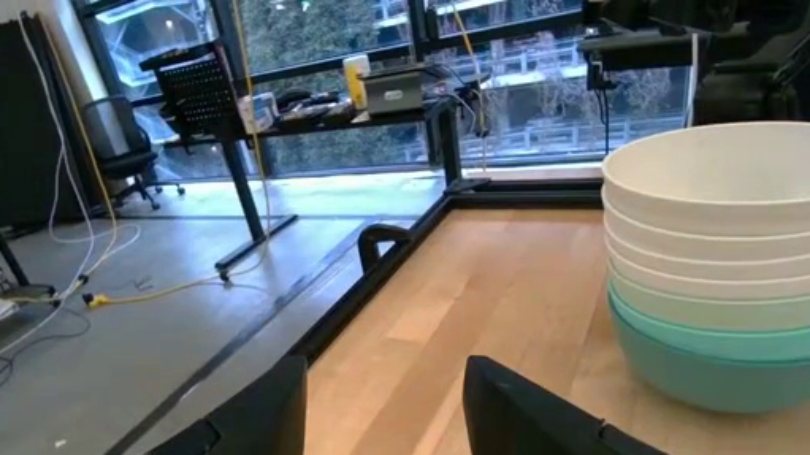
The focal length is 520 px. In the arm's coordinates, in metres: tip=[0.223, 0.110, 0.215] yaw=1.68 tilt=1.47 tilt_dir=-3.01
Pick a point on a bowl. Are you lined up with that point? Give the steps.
Bowl: pixel (734, 179)
Where the gripper would land if lowered straight down: below the image
Gap right in the image: about 0.257 m
Gap up in the image: about 0.271 m
Image right, in the arm's axes = (cos(yaw), sin(yaw)) = (cos(1.68), sin(1.68)) = (-0.109, 0.994)
Image up, in the arm's axes = (-sin(yaw), cos(yaw)) = (-0.994, -0.109)
Move = gap right * image right + gap up * image up = 0.257 * (-0.109, 0.994) + 0.271 * (-0.994, -0.109) = (-0.297, 0.226) m
New position = tip + move = (0.223, 0.110) + (-0.297, 0.226) = (-0.074, 0.336) m
Distance to move = sqrt((-0.297)^2 + 0.226^2) = 0.373 m
Lined up (within 0.02 m)? 0.373 >= 0.02, so no
